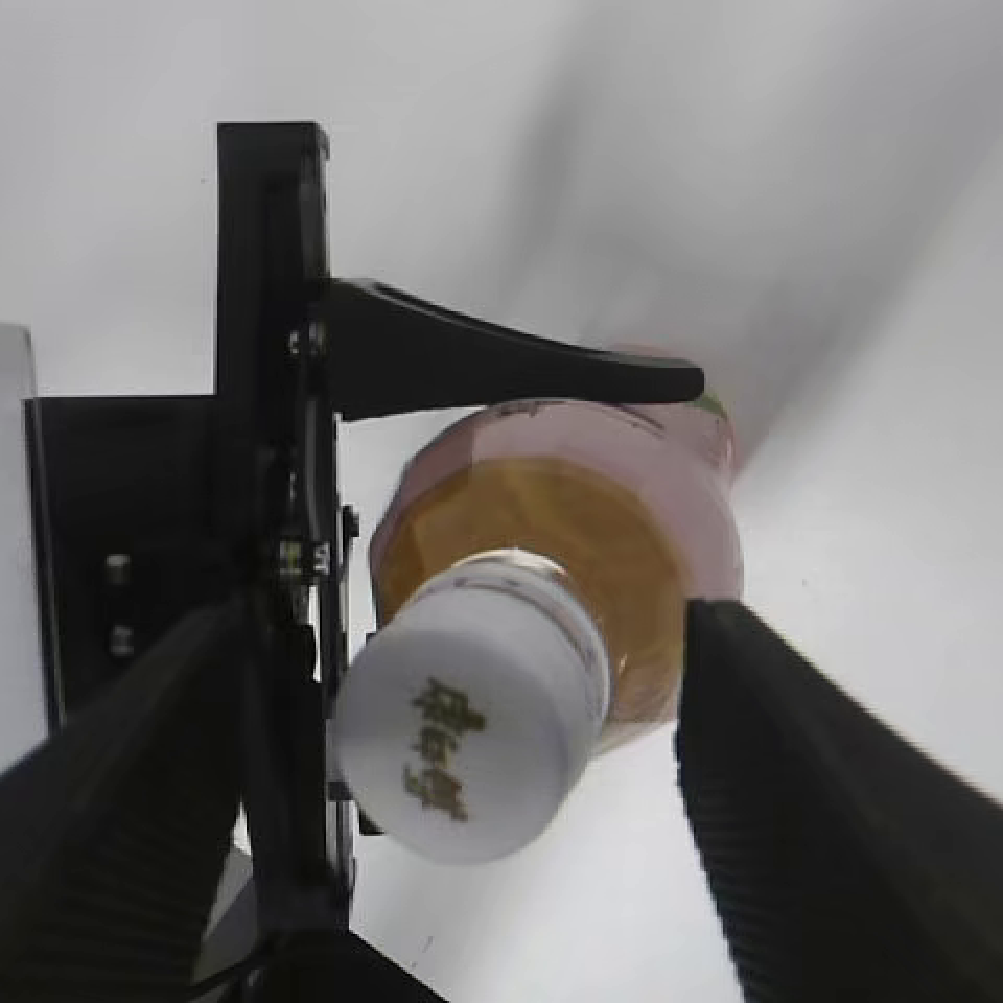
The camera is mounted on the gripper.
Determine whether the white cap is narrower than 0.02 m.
Nope.
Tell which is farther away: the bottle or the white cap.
Out of the bottle and the white cap, the one further from the camera is the bottle.
